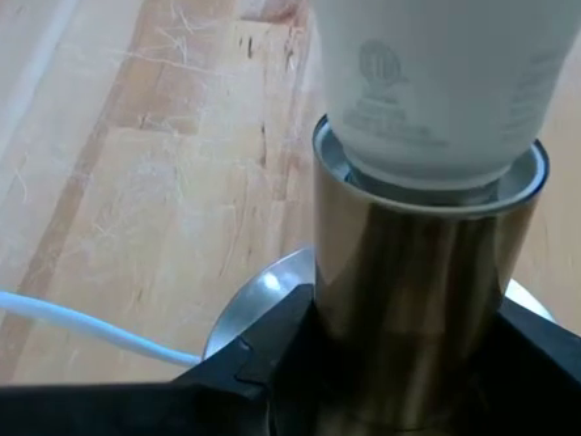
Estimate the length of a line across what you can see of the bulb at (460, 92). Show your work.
Actual size ≈ 3.0 cm
Opposite edges: (325, 92), (551, 92)
Size in pixels = 551 − 325 = 226 px
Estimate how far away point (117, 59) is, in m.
0.229
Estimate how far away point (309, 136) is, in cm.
21.5
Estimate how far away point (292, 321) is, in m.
0.083
